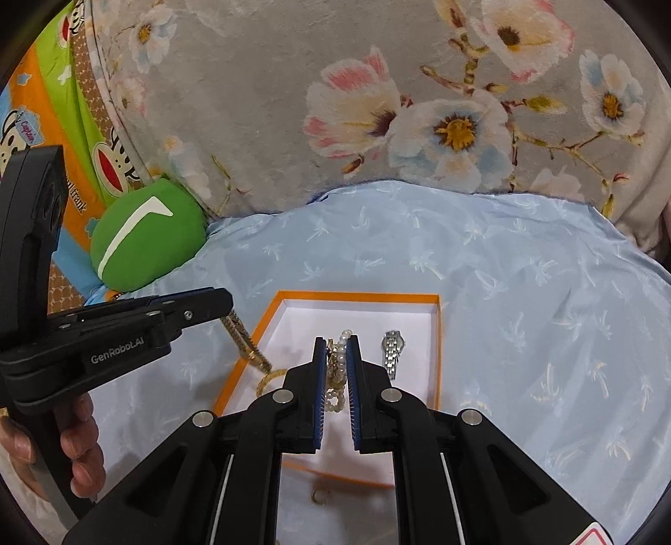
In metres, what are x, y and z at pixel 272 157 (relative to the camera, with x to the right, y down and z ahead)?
(-0.127, -0.246, 0.461)

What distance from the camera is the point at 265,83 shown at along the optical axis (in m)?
0.333

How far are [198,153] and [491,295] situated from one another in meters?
0.618

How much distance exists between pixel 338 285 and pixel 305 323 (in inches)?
2.98

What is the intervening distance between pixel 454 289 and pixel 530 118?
12.00 inches

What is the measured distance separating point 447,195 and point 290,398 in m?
0.422

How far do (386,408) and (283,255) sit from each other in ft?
1.308

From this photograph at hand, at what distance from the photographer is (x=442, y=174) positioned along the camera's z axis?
40.0cm

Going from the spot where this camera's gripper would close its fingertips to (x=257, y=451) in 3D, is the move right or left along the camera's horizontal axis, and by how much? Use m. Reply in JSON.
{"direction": "left", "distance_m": 0.020}

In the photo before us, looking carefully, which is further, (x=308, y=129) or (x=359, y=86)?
(x=308, y=129)

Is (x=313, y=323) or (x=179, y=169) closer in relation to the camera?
(x=313, y=323)

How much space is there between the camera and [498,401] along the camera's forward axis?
0.195 metres

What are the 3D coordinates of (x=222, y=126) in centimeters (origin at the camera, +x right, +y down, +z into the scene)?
(-22.8, -30.9, 41.3)

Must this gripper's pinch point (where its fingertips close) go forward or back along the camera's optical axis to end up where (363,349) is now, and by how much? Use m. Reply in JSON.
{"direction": "forward", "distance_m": 0.153}

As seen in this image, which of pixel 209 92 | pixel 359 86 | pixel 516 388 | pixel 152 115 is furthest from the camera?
pixel 152 115

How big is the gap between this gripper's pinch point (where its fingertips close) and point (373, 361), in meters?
0.151

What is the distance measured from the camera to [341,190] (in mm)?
481

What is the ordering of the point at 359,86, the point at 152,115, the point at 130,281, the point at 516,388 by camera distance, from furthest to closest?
the point at 130,281 → the point at 152,115 → the point at 359,86 → the point at 516,388

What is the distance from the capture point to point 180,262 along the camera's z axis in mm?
544

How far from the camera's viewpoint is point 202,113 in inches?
15.29

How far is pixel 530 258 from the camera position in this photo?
0.953ft

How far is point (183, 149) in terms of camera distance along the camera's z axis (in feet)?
1.517

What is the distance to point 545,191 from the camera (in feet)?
1.124

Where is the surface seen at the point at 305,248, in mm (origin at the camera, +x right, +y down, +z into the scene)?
(-54, -58, 443)

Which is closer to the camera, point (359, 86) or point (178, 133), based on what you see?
point (359, 86)

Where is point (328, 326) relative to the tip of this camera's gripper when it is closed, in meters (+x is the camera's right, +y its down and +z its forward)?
(-0.012, 0.018, 0.187)

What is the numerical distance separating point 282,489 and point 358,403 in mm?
187
